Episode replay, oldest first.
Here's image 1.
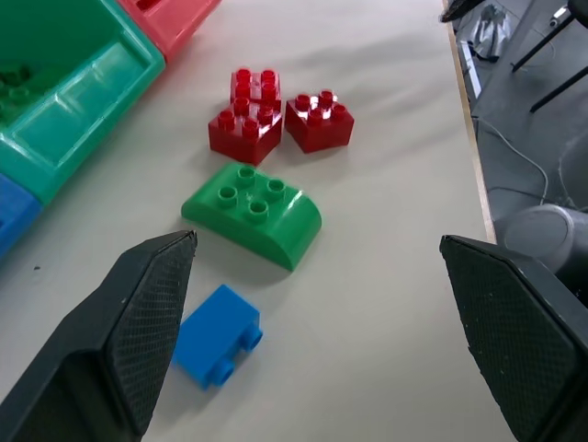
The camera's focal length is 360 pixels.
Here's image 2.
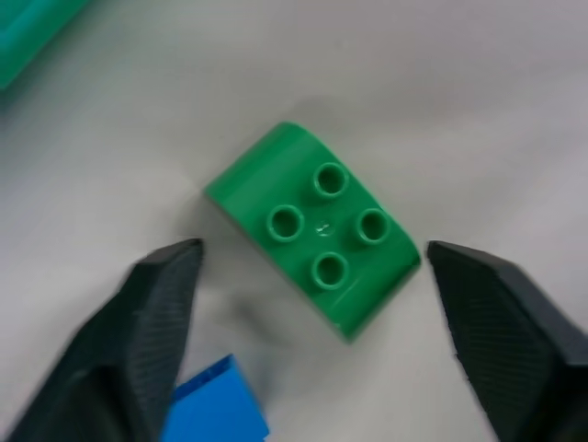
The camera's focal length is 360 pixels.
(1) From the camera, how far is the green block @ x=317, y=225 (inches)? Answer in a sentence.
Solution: The depth is 4 inches.
